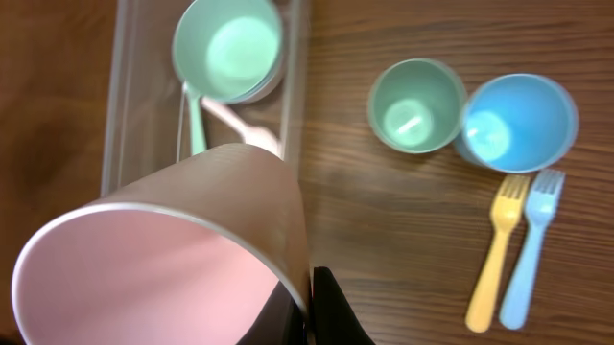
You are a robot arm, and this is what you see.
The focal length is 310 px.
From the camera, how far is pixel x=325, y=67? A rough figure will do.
358 mm
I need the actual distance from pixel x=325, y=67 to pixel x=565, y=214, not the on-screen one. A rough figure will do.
285 mm
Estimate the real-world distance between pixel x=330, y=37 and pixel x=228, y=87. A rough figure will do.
131 mm
